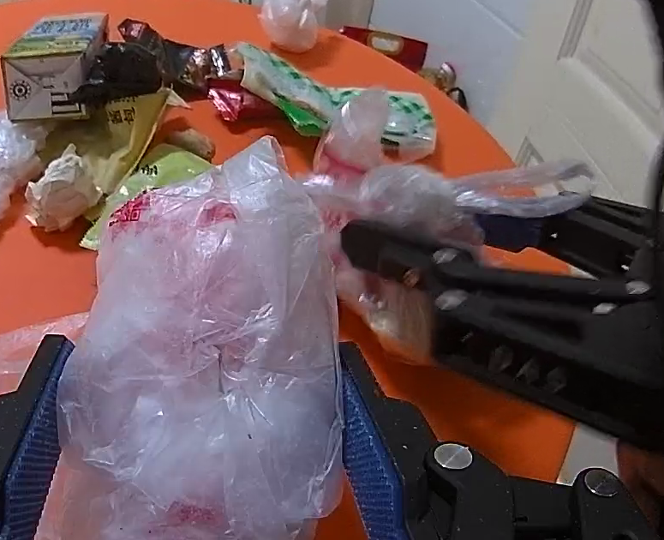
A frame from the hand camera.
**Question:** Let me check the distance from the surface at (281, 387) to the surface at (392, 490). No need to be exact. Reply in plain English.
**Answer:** The surface at (281, 387) and the surface at (392, 490) sit about 4 centimetres from each other.

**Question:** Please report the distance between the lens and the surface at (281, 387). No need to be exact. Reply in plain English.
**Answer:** The distance between the camera and the surface at (281, 387) comes out to 11 centimetres.

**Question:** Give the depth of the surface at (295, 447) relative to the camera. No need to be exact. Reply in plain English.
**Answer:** The distance between the lens and the surface at (295, 447) is 11 centimetres.

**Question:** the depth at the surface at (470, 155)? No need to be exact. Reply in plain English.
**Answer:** Relative to the camera, the surface at (470, 155) sits at a depth of 36 centimetres.

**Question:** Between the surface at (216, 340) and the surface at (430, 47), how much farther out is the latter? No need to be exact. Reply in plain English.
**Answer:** The distance from the camera to the surface at (430, 47) exceeds that to the surface at (216, 340) by 122 centimetres.

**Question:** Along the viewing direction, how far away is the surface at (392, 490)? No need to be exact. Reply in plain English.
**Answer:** Seen from the camera, the surface at (392, 490) lies at a depth of 8 centimetres.

